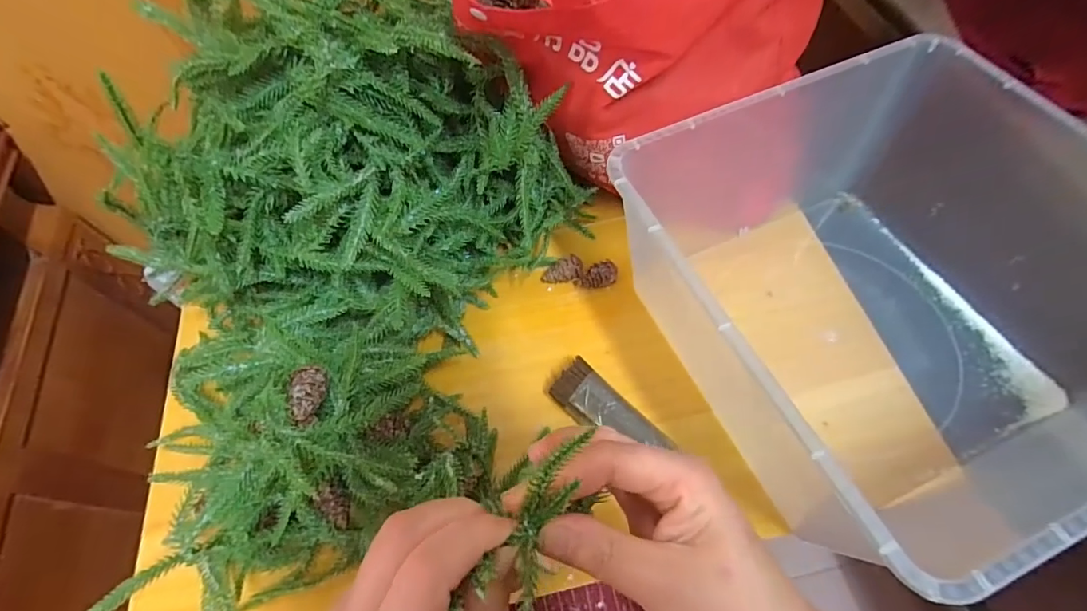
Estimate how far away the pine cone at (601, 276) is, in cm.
44.7
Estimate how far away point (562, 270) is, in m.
0.439
